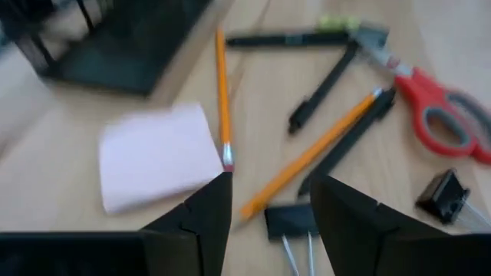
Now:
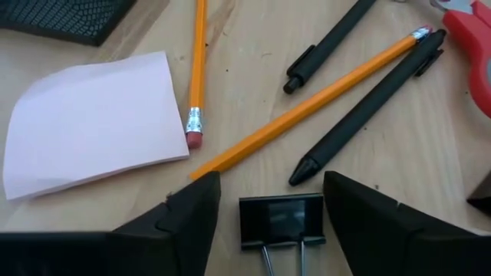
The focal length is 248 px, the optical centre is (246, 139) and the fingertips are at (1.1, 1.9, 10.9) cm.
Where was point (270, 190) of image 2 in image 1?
[285, 201]
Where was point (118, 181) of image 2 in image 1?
[180, 197]
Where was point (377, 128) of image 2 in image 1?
[353, 158]
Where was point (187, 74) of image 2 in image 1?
[217, 118]
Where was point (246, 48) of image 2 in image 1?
[257, 100]
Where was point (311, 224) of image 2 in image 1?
[314, 222]
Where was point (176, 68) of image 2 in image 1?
[209, 113]
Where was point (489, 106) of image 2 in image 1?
[425, 140]
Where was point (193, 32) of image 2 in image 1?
[218, 87]
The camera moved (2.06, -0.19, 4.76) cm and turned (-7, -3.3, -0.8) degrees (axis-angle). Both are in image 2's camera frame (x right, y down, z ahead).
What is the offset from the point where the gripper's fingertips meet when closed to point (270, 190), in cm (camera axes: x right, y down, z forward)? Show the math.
Same point in image 1: (285, 201)
Lens distortion: small
Without the rotation = (285, 201) rotated by (7, 3.3, 0.8) degrees = (298, 171)
Disparity in x = 298 - 270 = 28 px
Pixels from centre = 298 - 246 = 52 px
Depth = (focal length * move right - pixels from centre * move ahead) / disparity = (248 * 2.06 - 52 * 4.76) / 28 = (510.88 - 247.52) / 28 = 263.36 / 28 = 9.4 cm
Right of the camera = (x - centre x) * depth / focal length = (270 - 246) * 9.4 / 248 = 0.9 cm
Down from the camera = (y - centre y) * depth / focal length = (190 - 139) * 9.4 / 248 = 1.9 cm
From the fingertips = (right, down, depth) - fingertips = (0.9, 1.9, 9.4) - (1.1, 1.9, 10.9) = (-0.2, 0.0, -1.5) cm
Between the fingers? yes
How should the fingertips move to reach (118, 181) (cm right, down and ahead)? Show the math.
Same point in image 1: (180, 197)
Lens distortion: small
Without the rotation = (180, 197) rotated by (7, 3.3, 0.8) degrees = (196, 164)
Disparity in x = 196 - 118 = 78 px
Pixels from centre = 196 - 246 = -50 px
Depth = (focal length * move right - pixels from centre * move ahead) / disparity = (248 * 2.06 - (-50) * 4.76) / 78 = (510.88 - (-238)) / 78 = 748.88 / 78 = 9.6 cm
Right of the camera = (x - centre x) * depth / focal length = (118 - 246) * 9.6 / 248 = -5.0 cm
Down from the camera = (y - centre y) * depth / focal length = (181 - 139) * 9.6 / 248 = 1.6 cm
From the fingertips = (right, down, depth) - fingertips = (-5.0, 1.6, 9.6) - (1.1, 1.9, 10.9) = (-6.1, -0.3, -1.3) cm
Between the fingers? no
